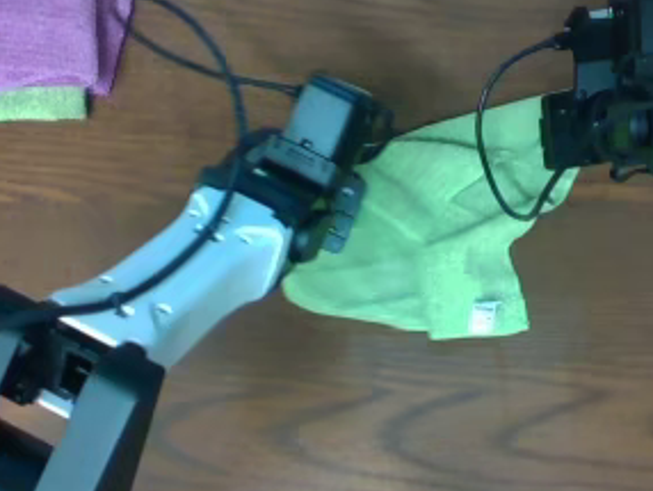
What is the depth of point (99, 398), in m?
0.459
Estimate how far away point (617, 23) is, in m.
0.803
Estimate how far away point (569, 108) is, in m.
0.889
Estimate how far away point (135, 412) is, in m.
0.461
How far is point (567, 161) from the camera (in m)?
0.892
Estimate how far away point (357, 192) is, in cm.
83.2
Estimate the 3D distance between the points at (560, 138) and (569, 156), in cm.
1.8
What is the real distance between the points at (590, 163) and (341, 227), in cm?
22.8
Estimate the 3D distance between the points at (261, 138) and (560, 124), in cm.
25.8
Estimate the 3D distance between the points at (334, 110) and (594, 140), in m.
0.273
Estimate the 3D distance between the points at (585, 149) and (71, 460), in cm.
56.9
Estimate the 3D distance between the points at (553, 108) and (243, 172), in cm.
33.6
